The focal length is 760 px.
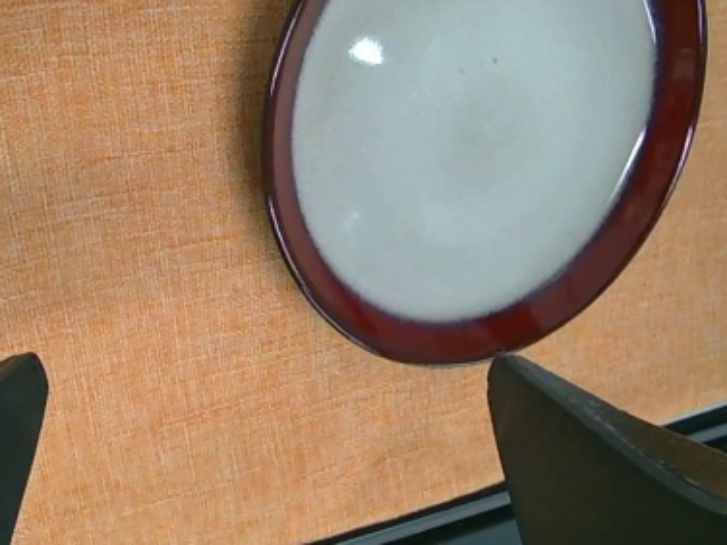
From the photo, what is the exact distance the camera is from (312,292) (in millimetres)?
278

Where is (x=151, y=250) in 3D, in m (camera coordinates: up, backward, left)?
(0.008, -0.262, 0.075)

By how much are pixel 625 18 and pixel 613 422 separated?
0.843 ft

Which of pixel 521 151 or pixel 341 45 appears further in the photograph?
pixel 521 151

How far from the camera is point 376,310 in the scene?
306 millimetres

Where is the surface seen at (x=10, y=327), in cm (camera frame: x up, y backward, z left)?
(-1.9, -24.3, 11.9)

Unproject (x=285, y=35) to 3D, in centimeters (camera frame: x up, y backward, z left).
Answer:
(7.5, -24.0, 2.5)

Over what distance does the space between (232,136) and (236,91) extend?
0.050ft

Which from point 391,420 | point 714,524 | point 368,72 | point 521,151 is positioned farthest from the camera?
point 391,420

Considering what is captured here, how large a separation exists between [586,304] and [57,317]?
0.744 ft

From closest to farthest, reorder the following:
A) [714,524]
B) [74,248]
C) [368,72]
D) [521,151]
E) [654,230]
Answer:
[714,524], [74,248], [368,72], [521,151], [654,230]

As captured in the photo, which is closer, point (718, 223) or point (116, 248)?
point (116, 248)

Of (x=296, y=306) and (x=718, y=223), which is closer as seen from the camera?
(x=296, y=306)

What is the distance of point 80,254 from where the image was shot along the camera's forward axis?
25.0 cm

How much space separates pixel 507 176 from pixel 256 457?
0.15 m

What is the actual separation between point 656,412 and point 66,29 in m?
0.35

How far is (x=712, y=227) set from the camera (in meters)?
0.41

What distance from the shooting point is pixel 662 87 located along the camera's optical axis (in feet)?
1.12

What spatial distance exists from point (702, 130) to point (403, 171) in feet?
0.57

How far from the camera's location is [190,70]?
0.25m

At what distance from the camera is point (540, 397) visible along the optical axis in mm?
125

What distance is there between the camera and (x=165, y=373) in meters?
0.28

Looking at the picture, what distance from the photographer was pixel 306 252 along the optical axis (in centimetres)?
27.7
